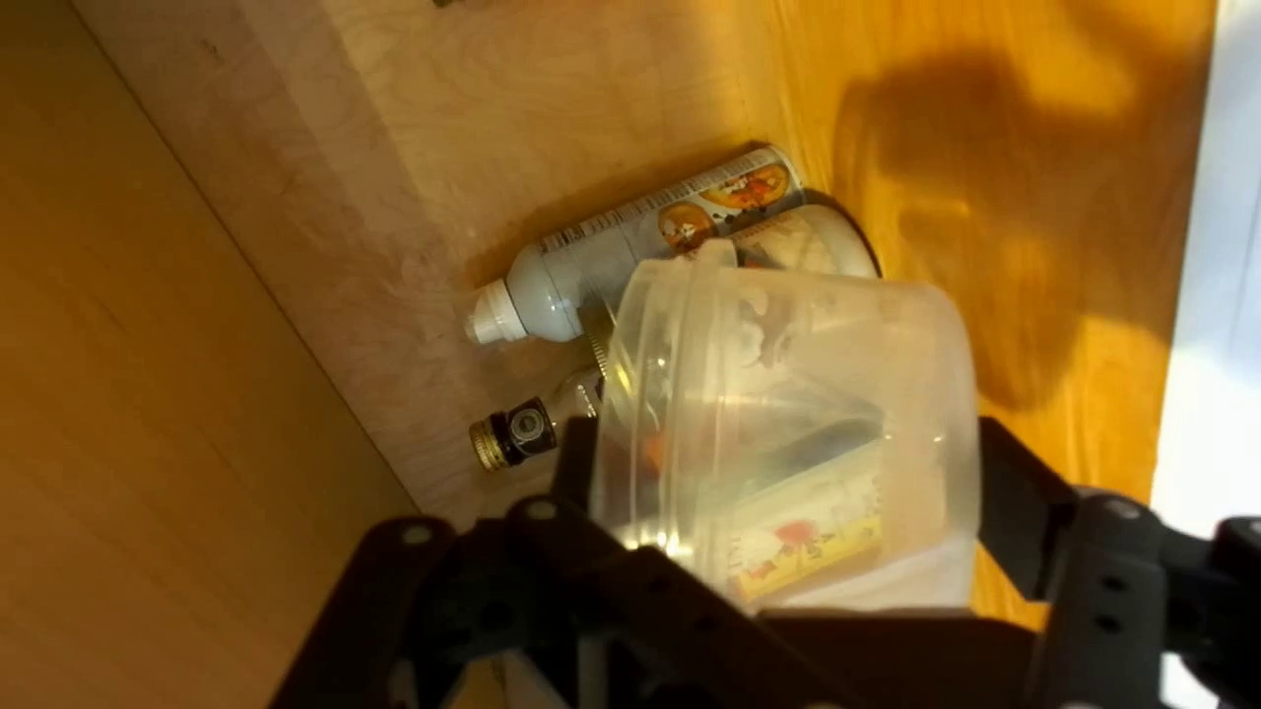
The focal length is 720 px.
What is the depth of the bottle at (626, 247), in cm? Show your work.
Physical span ≈ 19.3 cm
Edge pixels: (471, 339), (783, 155)
Span in the image = √((783 − 471)² + (339 − 155)²) = 362 px
Distance = focal length × physical span / span in the image = 720 × 19.3 / 362 = 38.4 cm
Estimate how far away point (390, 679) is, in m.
0.08
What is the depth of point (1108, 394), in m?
0.22
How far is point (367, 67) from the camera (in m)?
0.35
